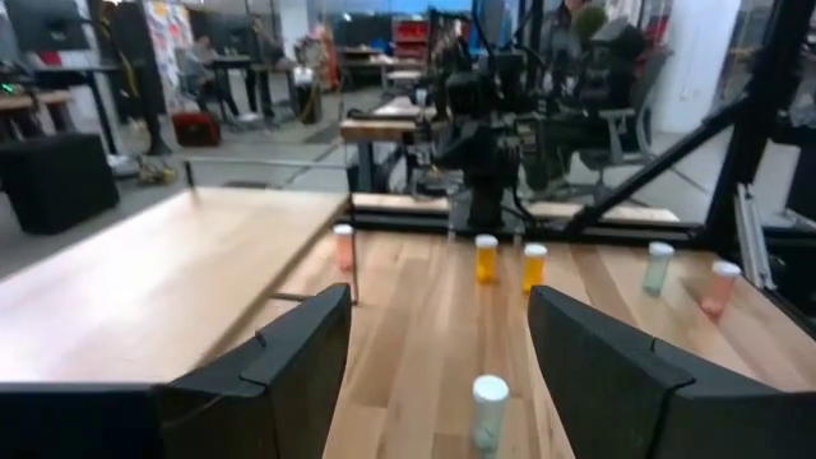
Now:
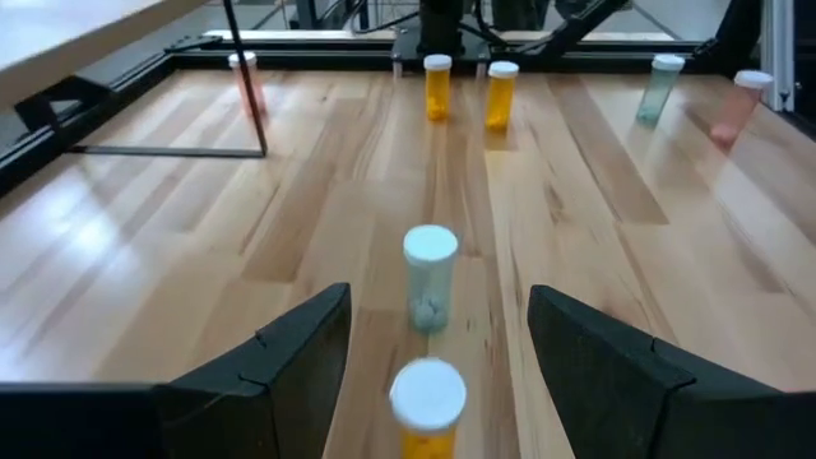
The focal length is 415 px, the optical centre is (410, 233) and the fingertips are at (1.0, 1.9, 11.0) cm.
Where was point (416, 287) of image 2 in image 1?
[475, 417]
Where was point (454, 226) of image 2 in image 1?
[503, 373]
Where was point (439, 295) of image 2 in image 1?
[492, 424]
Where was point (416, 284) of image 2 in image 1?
[480, 416]
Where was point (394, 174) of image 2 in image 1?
[454, 325]
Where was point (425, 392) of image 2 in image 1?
out of view
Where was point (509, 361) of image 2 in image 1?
out of view
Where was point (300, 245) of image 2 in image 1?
[389, 377]
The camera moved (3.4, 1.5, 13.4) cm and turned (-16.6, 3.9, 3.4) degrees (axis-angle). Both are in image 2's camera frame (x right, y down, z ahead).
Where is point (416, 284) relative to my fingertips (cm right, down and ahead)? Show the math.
Same point in image 1: (480, 416)
Lens distortion: small
Corrected for the turn = (480, 416) rotated by (16.6, -3.9, -3.4) degrees = (453, 281)
Shift in x = 453 - 416 = 37 px
Pixels from centre = 453 - 410 = 43 px
Depth = (focal length · move right - pixels from centre · move ahead) / shift = (415 · 3.4 - 43 · 13.4) / 37 = (1411 - 576.2) / 37 = 834.8 / 37 = 22.6 cm
Right of the camera = (x - centre x) · depth / focal length = (416 - 410) · 22.6 / 415 = 0.3 cm
Down from the camera = (y - centre y) · depth / focal length = (284 - 233) · 22.6 / 415 = 2.8 cm
From the fingertips = (right, down, depth) - fingertips = (0.3, 2.8, 22.6) - (1.0, 1.9, 11.0) = (-0.7, 0.9, 11.6) cm
Would the fingertips close on that exact spot? no
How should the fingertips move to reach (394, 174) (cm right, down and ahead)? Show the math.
Same point in image 1: (454, 325)
Lens distortion: small
Corrected for the turn = (454, 325) rotated by (16.6, -3.9, -3.4) degrees = (427, 201)
Shift in x = 427 - 394 = 33 px
Pixels from centre = 427 - 410 = 17 px
Depth = (focal length · move right - pixels from centre · move ahead) / shift = (415 · 3.4 - 17 · 13.4) / 33 = (1411 - 227.8) / 33 = 1183.2 / 33 = 35.9 cm
Right of the camera = (x - centre x) · depth / focal length = (394 - 410) · 35.9 / 415 = -1.4 cm
Down from the camera = (y - centre y) · depth / focal length = (174 - 233) · 35.9 / 415 = -5.1 cm
From the fingertips = (right, down, depth) - fingertips = (-1.4, -5.1, 35.9) - (1.0, 1.9, 11.0) = (-2.4, -7.0, 24.9) cm
Would the fingertips close on that exact spot? no
